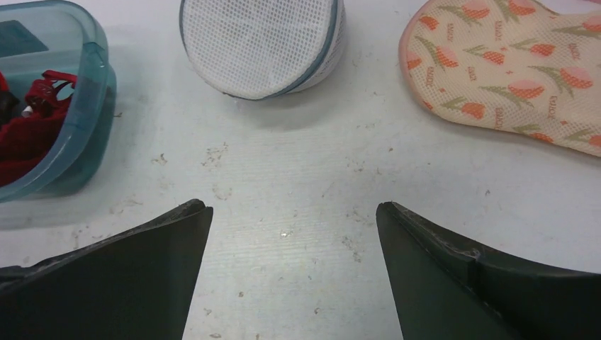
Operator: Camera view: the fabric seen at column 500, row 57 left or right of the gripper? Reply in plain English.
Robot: Going by the photo, right.
